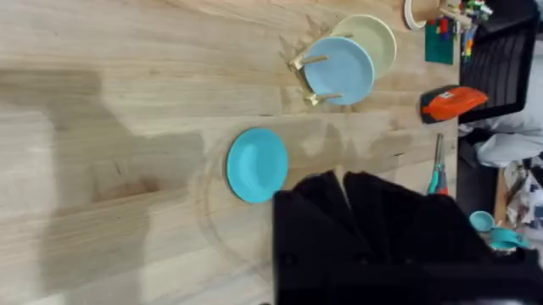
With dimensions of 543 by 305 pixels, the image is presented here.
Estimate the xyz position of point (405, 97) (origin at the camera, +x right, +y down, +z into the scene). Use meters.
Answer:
(0.327, -0.139, 0.742)

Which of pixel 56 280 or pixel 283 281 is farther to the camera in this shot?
pixel 56 280

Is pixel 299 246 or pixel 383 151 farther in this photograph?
pixel 383 151

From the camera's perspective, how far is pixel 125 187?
0.36m

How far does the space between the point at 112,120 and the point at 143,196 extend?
3.80 inches

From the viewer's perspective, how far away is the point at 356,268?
10.9cm

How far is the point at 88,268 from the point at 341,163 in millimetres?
449

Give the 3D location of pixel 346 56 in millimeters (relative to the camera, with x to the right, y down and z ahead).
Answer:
(115, -148, 460)

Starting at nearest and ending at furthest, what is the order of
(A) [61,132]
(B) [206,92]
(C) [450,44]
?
(A) [61,132] → (B) [206,92] → (C) [450,44]

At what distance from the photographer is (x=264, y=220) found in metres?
0.50

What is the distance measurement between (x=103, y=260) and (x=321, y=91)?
39.9 cm

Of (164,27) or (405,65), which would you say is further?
(405,65)

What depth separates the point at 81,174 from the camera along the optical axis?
1.105ft

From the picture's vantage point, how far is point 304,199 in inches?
6.23

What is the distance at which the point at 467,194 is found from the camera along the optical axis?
5.170 feet

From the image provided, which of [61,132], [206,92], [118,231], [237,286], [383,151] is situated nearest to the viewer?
[61,132]

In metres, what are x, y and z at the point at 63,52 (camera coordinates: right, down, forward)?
(-0.213, -0.107, 0.320)

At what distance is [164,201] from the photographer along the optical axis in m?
0.40

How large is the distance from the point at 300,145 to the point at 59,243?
36.6 cm

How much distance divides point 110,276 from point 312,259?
326 mm

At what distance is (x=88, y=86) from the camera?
1.101 ft

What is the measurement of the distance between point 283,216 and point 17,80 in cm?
31.0

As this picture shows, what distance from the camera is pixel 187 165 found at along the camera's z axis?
1.350 ft
